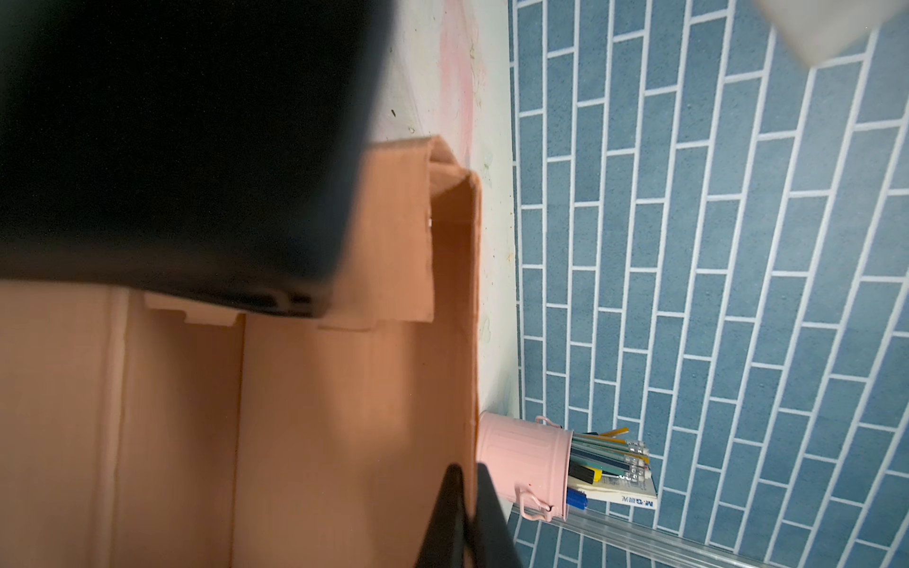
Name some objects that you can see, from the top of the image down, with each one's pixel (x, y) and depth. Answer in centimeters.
1. pink bucket: [527, 462], 36.9 cm
2. blue marker: [577, 499], 34.9 cm

